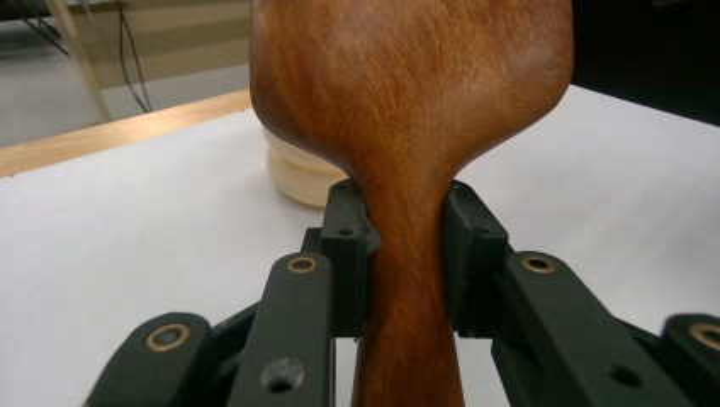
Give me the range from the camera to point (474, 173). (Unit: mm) 324 mm, roughly.
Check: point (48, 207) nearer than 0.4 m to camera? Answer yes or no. yes
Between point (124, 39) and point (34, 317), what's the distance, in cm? The distance is about 137 cm.
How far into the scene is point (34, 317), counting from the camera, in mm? Estimated at 198 mm.
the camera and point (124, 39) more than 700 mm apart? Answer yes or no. yes
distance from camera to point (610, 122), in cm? Roughly 41 cm.
